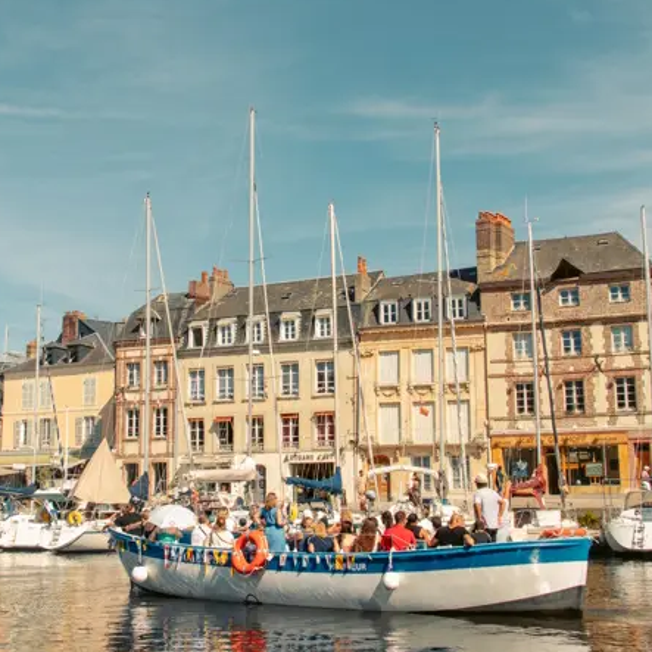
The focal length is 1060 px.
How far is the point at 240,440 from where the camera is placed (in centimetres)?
5704

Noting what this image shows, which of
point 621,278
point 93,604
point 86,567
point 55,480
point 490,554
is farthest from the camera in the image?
point 55,480

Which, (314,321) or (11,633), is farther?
(314,321)

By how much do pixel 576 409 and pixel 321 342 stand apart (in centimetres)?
1398

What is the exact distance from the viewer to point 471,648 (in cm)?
1670

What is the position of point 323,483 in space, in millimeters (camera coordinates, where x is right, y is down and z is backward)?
(-122, 6398, -43078)

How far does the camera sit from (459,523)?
63.5 ft

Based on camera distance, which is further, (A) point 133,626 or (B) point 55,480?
(B) point 55,480

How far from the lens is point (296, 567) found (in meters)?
21.0

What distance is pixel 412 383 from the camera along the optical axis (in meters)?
54.9

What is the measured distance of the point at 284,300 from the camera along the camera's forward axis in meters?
60.5

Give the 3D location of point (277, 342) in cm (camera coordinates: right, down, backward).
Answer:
(-270, 90, -5872)

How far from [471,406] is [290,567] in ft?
110

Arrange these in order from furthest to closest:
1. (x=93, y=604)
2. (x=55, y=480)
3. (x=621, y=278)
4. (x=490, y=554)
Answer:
(x=55, y=480) > (x=621, y=278) > (x=93, y=604) > (x=490, y=554)

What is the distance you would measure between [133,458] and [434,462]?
1752cm

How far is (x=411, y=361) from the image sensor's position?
5518 centimetres

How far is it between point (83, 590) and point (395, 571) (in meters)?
10.8

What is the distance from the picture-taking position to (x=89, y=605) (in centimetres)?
2379

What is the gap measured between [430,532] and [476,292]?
34.7 meters

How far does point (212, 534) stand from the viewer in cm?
2377

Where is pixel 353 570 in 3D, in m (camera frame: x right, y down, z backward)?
(0.53, 4.63, -20.15)

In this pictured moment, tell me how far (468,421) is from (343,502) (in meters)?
7.49

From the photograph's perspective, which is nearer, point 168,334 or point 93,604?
point 93,604
